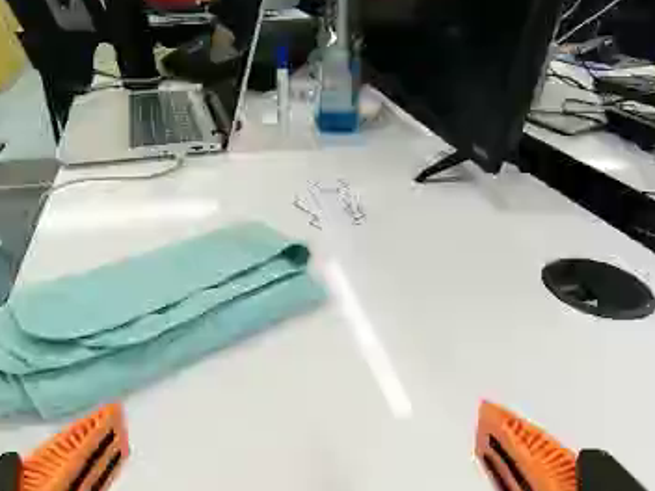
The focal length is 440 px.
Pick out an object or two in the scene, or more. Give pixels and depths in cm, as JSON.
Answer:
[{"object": "folded green towel", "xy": [149, 317], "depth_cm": 30.4}]

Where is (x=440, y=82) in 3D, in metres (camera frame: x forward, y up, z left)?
(0.600, 0.196, -0.137)

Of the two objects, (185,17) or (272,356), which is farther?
(185,17)

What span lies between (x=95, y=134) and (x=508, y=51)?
1.786ft

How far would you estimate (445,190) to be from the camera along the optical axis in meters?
0.57

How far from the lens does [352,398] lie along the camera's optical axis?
28.1cm

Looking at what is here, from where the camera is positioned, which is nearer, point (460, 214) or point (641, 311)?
point (641, 311)

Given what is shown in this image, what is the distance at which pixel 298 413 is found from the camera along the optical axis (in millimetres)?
268

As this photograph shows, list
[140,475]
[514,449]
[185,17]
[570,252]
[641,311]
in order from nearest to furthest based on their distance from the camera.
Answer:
1. [514,449]
2. [140,475]
3. [641,311]
4. [570,252]
5. [185,17]

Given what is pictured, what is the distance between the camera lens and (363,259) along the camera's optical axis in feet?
1.41

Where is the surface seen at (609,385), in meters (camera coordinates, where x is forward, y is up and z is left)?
(0.306, -0.097, -0.192)

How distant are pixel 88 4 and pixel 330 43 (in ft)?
2.55

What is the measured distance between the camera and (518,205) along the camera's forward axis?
21.43 inches

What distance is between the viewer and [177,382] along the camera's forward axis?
28.5 cm

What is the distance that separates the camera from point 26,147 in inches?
97.04

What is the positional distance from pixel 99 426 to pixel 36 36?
1.32 meters

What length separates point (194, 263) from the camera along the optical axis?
381 millimetres

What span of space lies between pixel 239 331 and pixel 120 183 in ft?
1.09
